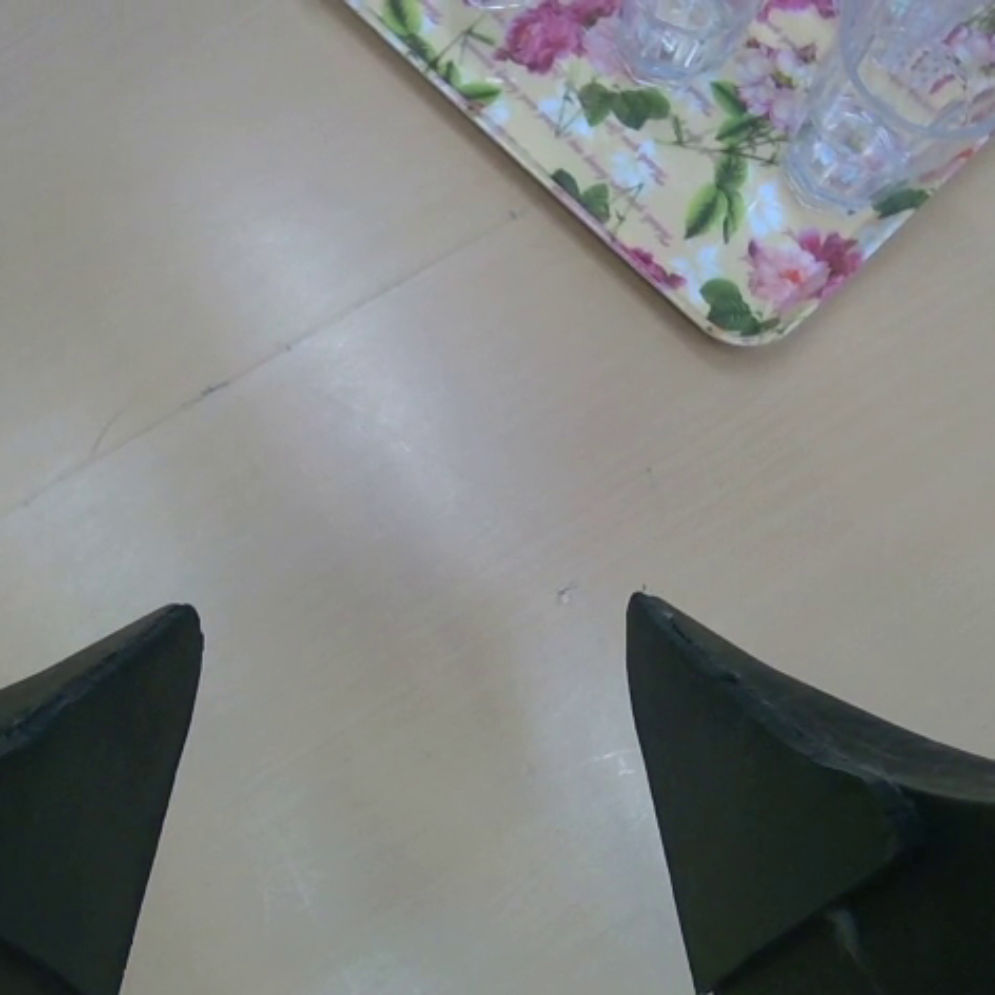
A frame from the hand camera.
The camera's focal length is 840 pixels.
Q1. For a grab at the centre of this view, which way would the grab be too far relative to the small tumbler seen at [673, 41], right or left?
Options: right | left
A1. left

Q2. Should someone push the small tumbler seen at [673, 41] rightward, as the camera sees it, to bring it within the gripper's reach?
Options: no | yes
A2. no

